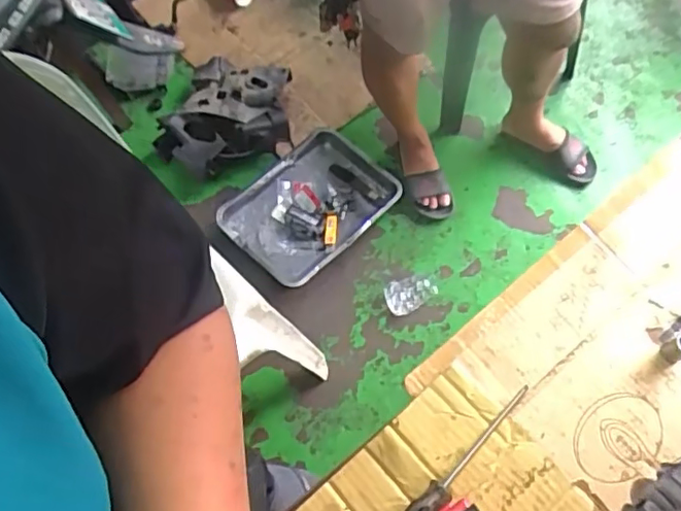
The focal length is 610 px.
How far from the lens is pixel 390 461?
2.084ft

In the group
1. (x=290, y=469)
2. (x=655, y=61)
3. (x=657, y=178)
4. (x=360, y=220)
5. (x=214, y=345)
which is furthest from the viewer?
(x=655, y=61)

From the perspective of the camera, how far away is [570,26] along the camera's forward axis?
3.708 ft

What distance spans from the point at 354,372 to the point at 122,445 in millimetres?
1117

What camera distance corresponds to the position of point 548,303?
69.4 cm

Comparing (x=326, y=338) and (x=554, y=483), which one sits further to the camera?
(x=326, y=338)

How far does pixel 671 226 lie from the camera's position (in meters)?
0.730

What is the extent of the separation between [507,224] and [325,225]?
1.539 ft

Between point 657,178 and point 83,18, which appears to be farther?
point 83,18

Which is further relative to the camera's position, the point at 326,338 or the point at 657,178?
the point at 326,338

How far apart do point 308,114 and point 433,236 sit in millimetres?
530

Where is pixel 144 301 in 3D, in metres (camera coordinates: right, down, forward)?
(-0.093, 0.022, 0.296)

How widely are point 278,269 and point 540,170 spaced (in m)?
0.721

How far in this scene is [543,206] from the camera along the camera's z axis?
1.552 metres

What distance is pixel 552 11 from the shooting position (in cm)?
107.6

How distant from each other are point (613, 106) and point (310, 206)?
2.965 ft

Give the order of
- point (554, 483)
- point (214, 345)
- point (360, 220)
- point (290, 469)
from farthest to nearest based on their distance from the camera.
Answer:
point (360, 220)
point (290, 469)
point (554, 483)
point (214, 345)

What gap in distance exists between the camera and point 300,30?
76.88 inches

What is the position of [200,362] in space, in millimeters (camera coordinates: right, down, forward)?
(-77, 59, 343)

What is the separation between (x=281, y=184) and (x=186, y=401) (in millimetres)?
1324

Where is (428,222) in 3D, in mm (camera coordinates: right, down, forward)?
(228, -87, 1573)

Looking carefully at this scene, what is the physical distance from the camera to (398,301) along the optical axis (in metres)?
1.445

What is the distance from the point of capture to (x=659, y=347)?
67.3 cm
